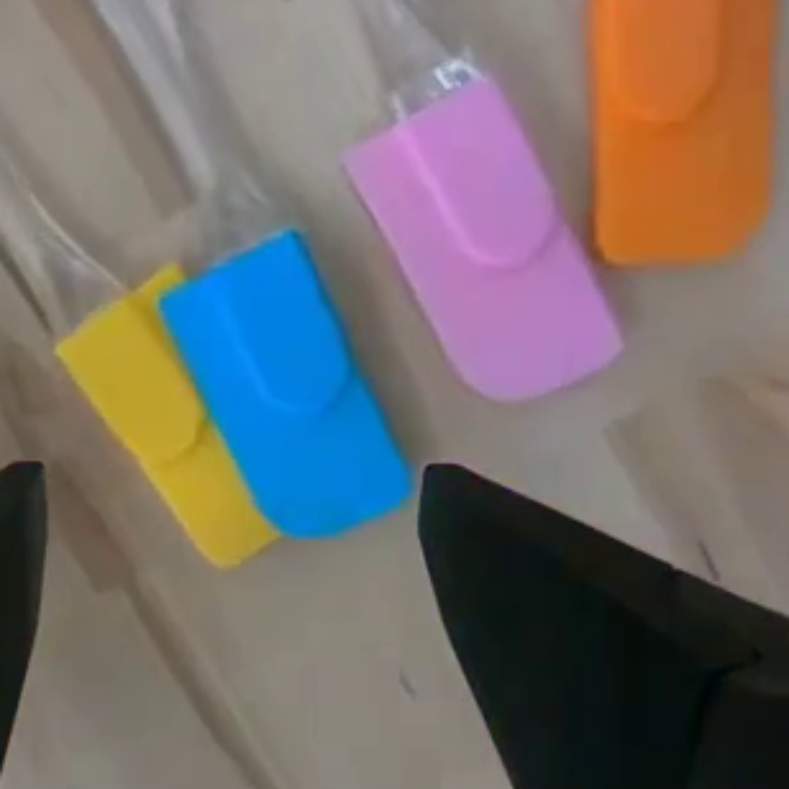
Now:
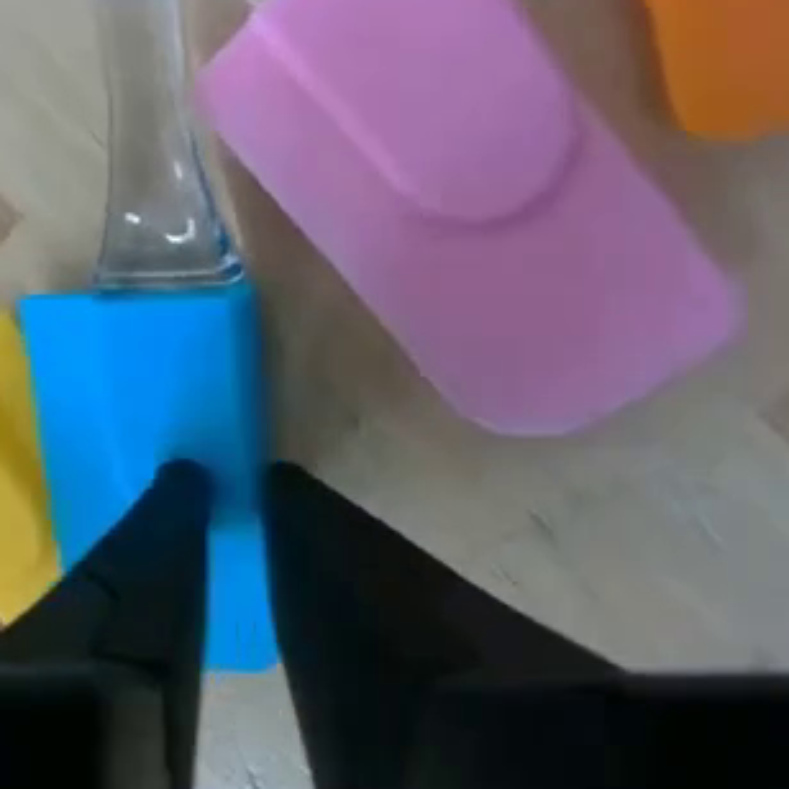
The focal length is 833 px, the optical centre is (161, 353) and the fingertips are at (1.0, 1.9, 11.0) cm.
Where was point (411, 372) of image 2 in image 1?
[438, 351]
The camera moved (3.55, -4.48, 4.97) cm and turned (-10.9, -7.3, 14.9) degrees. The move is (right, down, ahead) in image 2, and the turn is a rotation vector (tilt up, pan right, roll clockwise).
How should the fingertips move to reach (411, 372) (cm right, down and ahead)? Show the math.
In image 1: (438, 351)
Lens distortion: small
With the camera's turn undone = (438, 351) rotated by (10.9, 7.3, -14.9) degrees = (538, 95)
Parallax in y = 95 - 372 = -277 px
Pixels from centre = 95 - 353 = -258 px
Depth = (focal length · move down - pixels from centre · move ahead) / parallax = (833 · (-4.48) - (-258) · 4.97) / (-277) = (-3731.84 - (-1282.26)) / (-277) = -2449.58 / (-277) = 8.8 cm
Right of the camera = (x - centre x) · depth / focal length = (411 - 161) · 8.8 / 833 = 2.6 cm
Down from the camera = (y - centre y) · depth / focal length = (372 - 353) · 8.8 / 833 = 0.2 cm
Offset = (right, down, depth) - fingertips = (2.6, 0.2, 8.8) - (1.0, 1.9, 11.0) = (1.6, -1.7, -2.2) cm
Would the fingertips close on that exact spot? no
